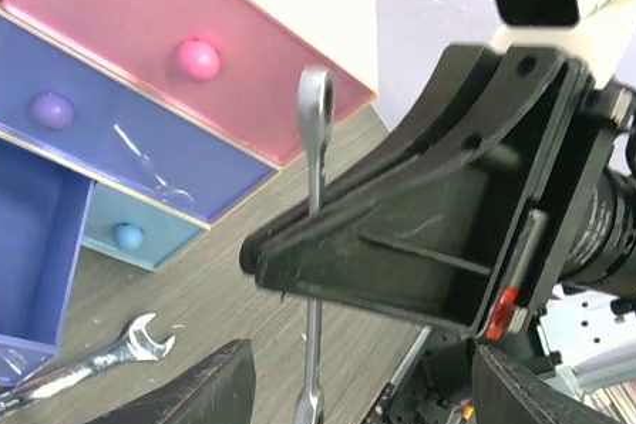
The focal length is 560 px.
In image coordinates where x increases rightward, what sign, negative or positive, does the horizontal displacement from the blue drawer knob at [51, 111] to the pink knob at [197, 57] have? positive
After mirroring the image top-to-bottom, on which side of the gripper, left or right, would the pink knob at [197, 57] sit? left
Turning the image 90 degrees clockwise, in which half would the blue drawer knob at [51, 111] land, top or bottom? top
To tow the light-blue drawer at [128, 229] further from the centre of the photo, which side of it should the rope be tied to, right or left? left
